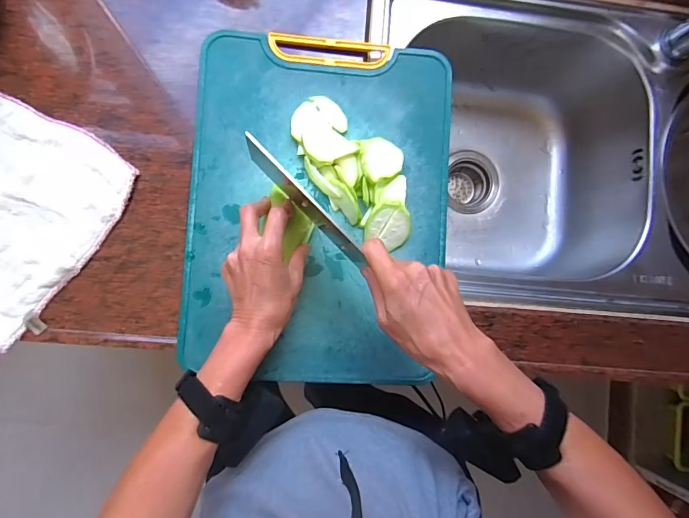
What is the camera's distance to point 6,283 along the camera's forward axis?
45.9 centimetres

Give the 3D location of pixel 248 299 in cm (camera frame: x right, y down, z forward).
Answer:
(-8.9, 3.8, 39.4)

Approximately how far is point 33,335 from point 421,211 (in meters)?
0.45

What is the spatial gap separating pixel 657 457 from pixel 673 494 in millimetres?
139

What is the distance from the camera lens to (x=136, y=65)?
0.49m

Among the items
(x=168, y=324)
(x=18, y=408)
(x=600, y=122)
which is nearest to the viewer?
(x=168, y=324)

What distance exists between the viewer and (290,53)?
1.650 ft

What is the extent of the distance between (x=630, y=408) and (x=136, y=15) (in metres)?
1.57

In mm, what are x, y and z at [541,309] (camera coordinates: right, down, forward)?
(243, 62, 522)

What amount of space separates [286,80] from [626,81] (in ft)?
1.60

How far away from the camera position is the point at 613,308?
0.54m

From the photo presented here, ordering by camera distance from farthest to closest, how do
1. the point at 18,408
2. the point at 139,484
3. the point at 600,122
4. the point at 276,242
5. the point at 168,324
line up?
the point at 18,408 → the point at 600,122 → the point at 168,324 → the point at 276,242 → the point at 139,484

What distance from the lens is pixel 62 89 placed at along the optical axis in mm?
482

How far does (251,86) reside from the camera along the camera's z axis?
498 millimetres

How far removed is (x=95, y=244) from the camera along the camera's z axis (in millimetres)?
472

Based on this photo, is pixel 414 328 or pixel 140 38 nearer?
pixel 414 328

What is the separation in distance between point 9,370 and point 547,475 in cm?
142.6

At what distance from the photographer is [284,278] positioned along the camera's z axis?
1.314 feet

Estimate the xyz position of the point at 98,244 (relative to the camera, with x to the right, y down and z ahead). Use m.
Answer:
(-0.275, -0.016, 0.473)

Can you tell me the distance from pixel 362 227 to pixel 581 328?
299 mm

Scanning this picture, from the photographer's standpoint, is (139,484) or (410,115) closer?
(139,484)

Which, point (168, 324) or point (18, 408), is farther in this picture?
point (18, 408)

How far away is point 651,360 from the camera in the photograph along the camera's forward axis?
1.739 ft
